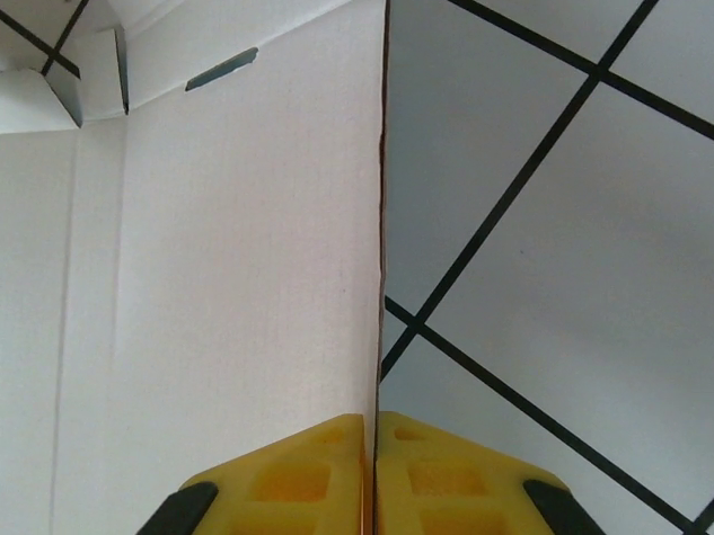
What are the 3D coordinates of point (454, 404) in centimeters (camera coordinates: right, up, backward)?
(3.2, -4.6, -14.7)

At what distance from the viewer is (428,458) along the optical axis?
0.228 feet

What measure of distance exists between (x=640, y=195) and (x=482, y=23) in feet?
0.25

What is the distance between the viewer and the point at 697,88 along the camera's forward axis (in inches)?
5.26

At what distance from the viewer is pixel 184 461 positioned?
0.540 ft

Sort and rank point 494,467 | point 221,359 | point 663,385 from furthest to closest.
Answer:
point 221,359
point 663,385
point 494,467

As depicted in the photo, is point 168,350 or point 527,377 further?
point 168,350

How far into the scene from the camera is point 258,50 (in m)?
0.17

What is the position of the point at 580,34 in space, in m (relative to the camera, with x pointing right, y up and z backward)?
(0.072, 0.075, -0.143)

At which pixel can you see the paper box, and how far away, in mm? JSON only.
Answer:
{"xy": [222, 278], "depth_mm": 164}

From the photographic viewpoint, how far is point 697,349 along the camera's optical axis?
13.0cm

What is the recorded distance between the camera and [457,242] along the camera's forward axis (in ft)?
0.49

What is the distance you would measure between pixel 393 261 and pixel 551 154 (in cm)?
6.2

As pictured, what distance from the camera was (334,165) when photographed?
0.506 feet

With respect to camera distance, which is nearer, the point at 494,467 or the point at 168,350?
the point at 494,467

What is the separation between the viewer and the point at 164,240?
173 mm

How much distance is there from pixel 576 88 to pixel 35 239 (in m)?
0.23

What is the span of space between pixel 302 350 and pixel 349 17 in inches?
4.69
